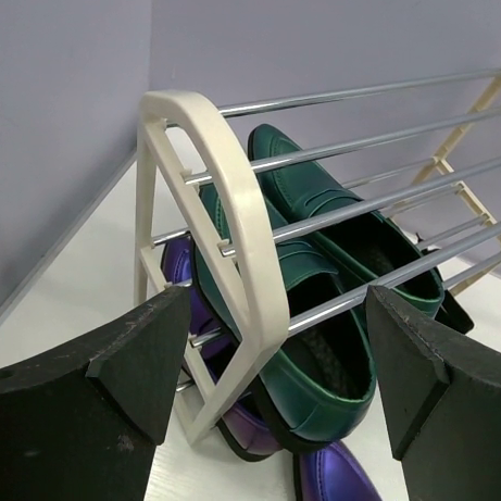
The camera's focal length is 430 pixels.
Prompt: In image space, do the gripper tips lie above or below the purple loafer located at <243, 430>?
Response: above

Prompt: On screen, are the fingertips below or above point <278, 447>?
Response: above

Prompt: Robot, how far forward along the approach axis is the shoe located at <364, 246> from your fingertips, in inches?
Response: 7.3 inches

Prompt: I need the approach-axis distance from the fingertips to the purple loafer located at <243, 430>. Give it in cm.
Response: 4.6 centimeters

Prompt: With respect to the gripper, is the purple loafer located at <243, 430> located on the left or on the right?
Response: left

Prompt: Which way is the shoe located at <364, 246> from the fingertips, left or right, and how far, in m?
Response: 0.076 meters right

